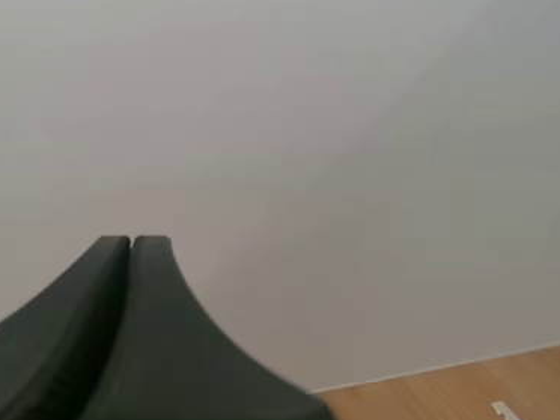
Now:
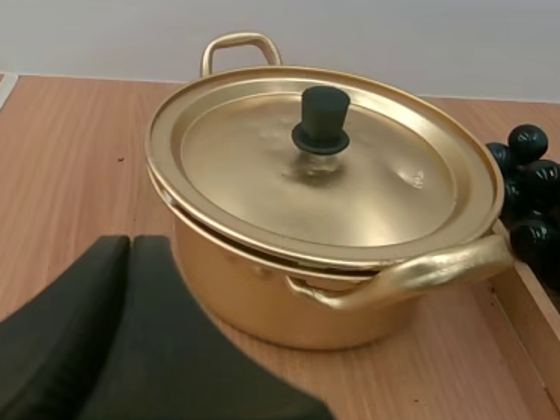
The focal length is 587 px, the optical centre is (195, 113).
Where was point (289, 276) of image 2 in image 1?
out of view
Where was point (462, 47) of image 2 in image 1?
[384, 335]
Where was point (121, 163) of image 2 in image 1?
out of view
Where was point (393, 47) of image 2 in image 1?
[328, 349]
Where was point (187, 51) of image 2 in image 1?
hidden
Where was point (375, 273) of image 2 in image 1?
out of view
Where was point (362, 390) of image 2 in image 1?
out of view
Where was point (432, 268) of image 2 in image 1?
out of view
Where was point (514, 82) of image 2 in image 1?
[436, 352]
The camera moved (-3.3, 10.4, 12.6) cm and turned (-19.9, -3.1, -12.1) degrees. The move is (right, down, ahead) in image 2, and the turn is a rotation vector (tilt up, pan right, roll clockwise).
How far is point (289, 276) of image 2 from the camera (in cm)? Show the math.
In image 1: out of view, so can't triangulate
Estimated depth ~ 22.7 cm
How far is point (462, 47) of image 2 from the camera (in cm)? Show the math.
In image 1: (384, 335)
Lens distortion: small
Corrected for the turn = (384, 335) rotated by (19.9, 3.1, 12.1) degrees = (377, 160)
Shift in y = 160 - 47 = 113 px
Pixels from centre = 160 - 113 = 47 px
Depth = (focal length * move down - pixels from centre * move ahead) / shift = (587 * 10.4 - 47 * 12.6) / 113 = (6104.8 - 592.2) / 113 = 5512.6 / 113 = 48.8 cm
